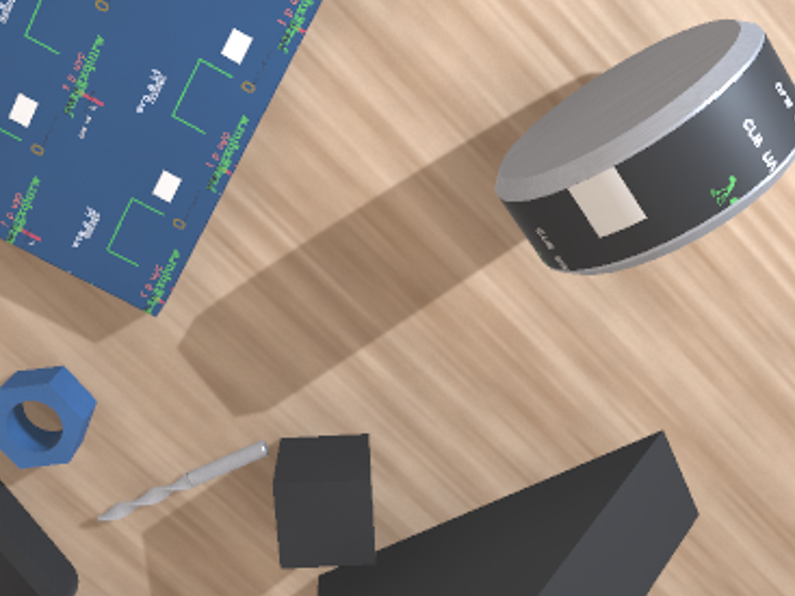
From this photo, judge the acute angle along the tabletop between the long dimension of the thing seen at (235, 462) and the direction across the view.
about 24 deg

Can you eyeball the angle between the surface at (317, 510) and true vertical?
about 90 deg

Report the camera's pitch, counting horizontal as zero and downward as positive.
about 72 deg

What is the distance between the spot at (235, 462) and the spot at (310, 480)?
about 4.1 cm

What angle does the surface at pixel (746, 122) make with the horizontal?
about 24 deg

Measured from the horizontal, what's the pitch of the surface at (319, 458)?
about 90 deg

